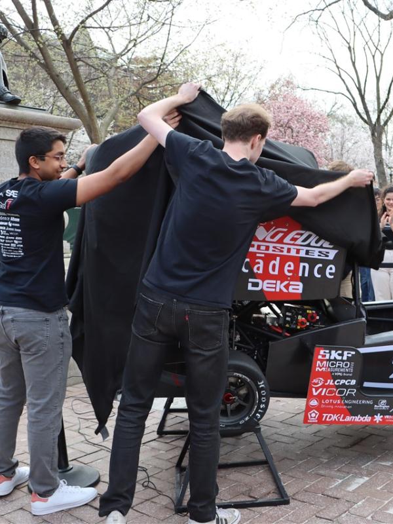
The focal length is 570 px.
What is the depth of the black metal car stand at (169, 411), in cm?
451.6
